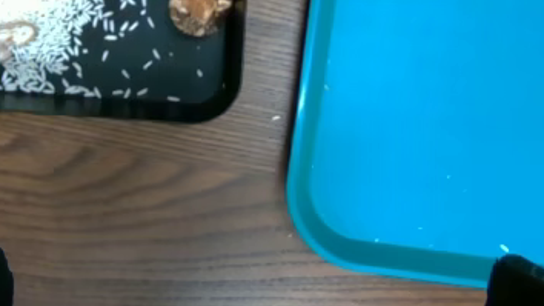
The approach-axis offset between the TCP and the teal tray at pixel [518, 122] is 19.2 cm.
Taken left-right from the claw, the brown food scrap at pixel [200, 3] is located 2.8 cm to the left.
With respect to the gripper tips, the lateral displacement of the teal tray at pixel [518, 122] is 16.0 cm to the right.
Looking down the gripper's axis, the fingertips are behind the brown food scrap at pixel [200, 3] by 19.4 cm.
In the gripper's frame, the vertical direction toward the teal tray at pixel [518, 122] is down.
